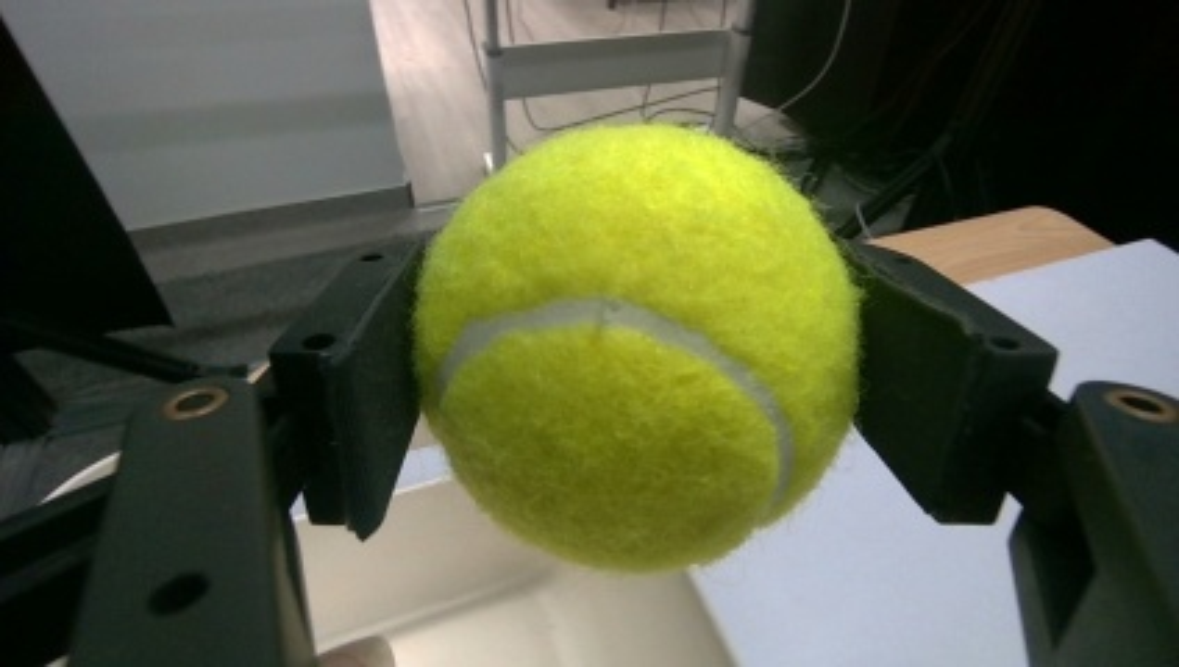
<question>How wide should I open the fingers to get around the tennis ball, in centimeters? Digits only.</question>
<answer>6.6</answer>
